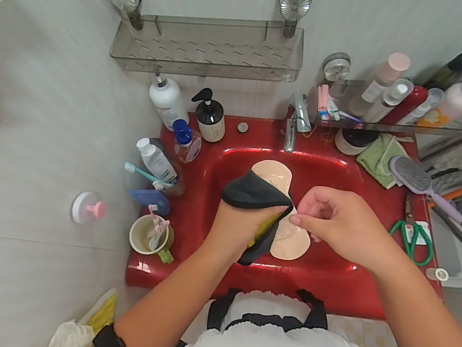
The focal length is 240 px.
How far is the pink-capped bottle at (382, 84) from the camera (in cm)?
51.4
